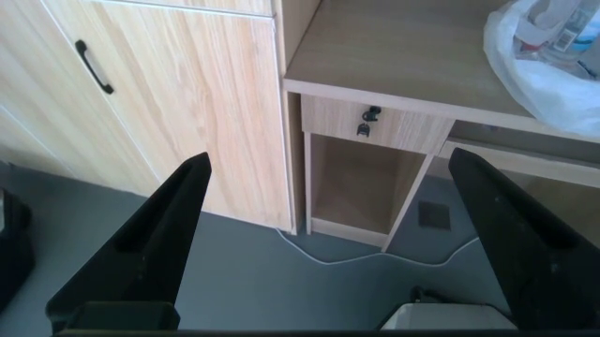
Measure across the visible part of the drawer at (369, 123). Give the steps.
Physical span ≈ 29.2 cm
Edge pixels: (302, 112), (445, 137)
Span in pixels = √((445 - 302)² + (137 - 112)²) = 145 px
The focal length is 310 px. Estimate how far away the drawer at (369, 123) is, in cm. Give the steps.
Depth = focal length · physical span / span in pixels = 310 · 29.2 / 145 = 62.4 cm
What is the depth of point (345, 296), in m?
1.02
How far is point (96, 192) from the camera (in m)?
1.28
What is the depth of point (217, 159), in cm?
82.2
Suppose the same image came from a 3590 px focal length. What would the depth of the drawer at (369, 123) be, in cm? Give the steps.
Depth = focal length · physical span / span in pixels = 3590 · 29.2 / 145 = 723.0 cm
